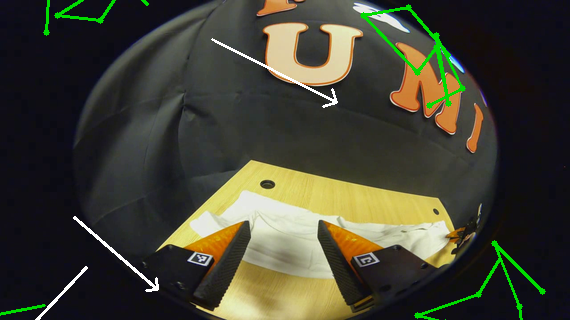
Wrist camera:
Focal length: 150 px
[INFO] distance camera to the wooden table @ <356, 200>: 49 cm.
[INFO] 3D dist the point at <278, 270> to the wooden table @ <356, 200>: 41 cm.
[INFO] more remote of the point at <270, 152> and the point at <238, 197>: The point at <270, 152>.
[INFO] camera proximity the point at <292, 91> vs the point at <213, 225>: The point at <213, 225>.
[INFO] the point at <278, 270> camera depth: 22 cm.
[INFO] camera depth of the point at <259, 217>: 37 cm.
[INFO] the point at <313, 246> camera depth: 30 cm.
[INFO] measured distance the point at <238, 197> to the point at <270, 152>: 23 cm.
